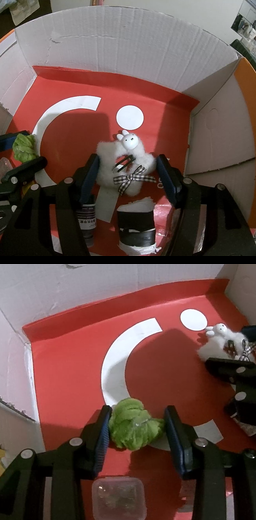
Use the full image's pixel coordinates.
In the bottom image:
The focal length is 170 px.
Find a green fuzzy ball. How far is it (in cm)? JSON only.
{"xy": [133, 428], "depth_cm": 10.2}
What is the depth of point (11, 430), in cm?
8.8
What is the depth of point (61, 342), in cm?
16.3
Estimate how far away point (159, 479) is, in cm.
10.5
